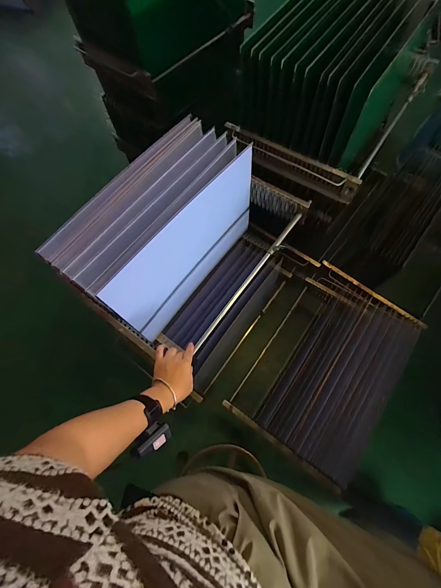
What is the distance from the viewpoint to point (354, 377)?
0.796 meters

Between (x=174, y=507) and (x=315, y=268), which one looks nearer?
(x=174, y=507)

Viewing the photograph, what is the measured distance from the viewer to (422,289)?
131.8cm

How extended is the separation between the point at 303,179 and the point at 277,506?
77.2 cm

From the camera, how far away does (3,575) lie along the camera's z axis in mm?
129

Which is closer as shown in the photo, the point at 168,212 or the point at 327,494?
the point at 168,212

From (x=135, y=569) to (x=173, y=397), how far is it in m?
0.353

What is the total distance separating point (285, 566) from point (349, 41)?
3.139ft

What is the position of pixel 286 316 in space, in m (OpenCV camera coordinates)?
(0.253, 0.085, 1.051)

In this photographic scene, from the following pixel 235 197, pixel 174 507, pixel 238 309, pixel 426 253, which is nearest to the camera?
pixel 174 507

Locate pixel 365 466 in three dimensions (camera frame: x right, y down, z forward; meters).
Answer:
(0.506, 0.604, 0.965)

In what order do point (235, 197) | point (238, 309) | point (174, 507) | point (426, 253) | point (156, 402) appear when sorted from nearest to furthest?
point (174, 507) → point (156, 402) → point (235, 197) → point (238, 309) → point (426, 253)

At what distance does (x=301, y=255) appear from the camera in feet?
3.568

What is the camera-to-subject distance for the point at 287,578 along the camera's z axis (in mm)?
358

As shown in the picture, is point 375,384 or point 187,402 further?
point 187,402

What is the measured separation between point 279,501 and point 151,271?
510 millimetres

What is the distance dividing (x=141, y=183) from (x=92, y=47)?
0.938 meters

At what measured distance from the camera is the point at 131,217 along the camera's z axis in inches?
23.91

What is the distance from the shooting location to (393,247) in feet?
3.100

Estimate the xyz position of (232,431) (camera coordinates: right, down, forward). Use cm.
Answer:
(4.5, 52.7, 105.5)

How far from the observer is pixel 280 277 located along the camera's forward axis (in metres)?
1.042

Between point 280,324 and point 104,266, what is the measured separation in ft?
2.232

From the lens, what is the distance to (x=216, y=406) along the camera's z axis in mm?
1056
